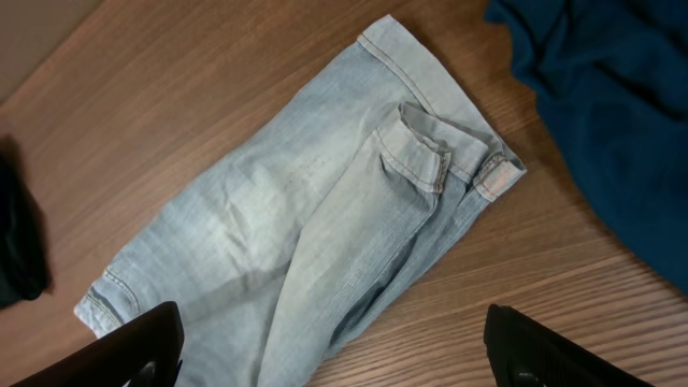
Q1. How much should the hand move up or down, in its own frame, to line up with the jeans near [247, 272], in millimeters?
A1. 157 mm down.

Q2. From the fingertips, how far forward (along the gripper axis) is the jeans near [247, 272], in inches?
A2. Around 8.8 in.

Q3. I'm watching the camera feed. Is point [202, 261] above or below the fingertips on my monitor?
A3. Above.

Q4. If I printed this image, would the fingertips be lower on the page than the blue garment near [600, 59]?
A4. Yes.

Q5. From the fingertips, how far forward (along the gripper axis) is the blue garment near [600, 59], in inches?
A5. Around 6.5 in.

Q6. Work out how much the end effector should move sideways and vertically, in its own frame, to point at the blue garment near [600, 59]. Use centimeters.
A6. 16.5 cm right and 5.7 cm up.

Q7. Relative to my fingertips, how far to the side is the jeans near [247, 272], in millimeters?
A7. 99 mm left.

